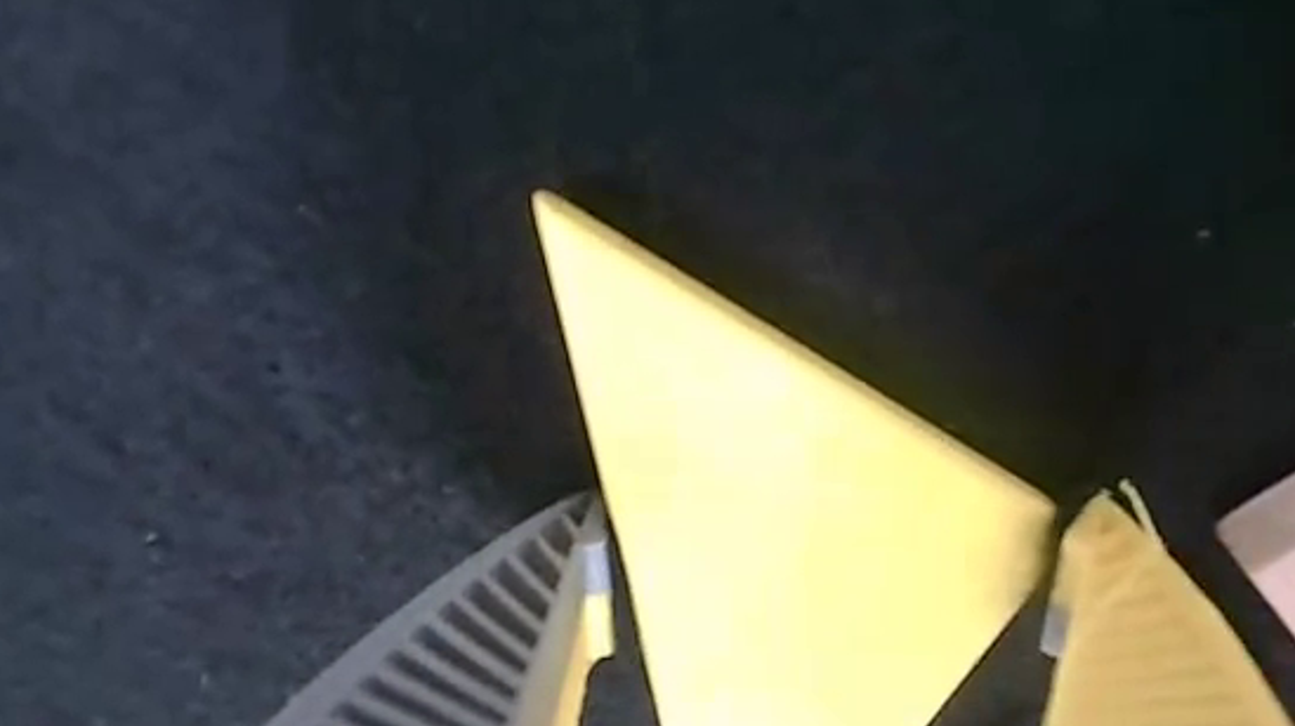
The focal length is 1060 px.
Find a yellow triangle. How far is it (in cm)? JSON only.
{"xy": [826, 557], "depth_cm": 11.9}
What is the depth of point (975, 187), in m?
0.105
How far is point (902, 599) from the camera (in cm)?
12.2
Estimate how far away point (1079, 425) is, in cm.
11.9
